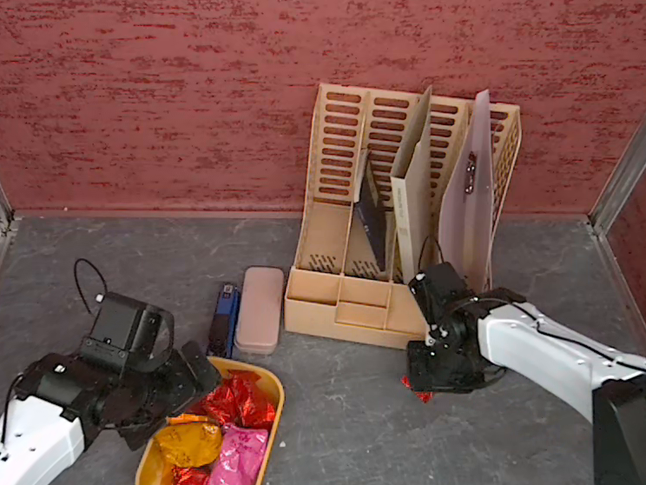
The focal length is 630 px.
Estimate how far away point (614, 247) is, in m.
1.25
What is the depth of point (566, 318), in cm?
110.0
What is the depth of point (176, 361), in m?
0.72
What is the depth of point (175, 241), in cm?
120.4
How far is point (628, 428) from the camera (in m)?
0.49
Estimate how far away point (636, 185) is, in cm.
117.1
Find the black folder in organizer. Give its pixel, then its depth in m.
(373, 212), 1.040 m
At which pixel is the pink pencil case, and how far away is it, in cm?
(261, 301), 108.0 cm
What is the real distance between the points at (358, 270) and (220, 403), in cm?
39.1
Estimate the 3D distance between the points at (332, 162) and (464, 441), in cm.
54.7
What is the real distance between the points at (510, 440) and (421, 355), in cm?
22.0
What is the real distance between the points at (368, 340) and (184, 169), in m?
0.47
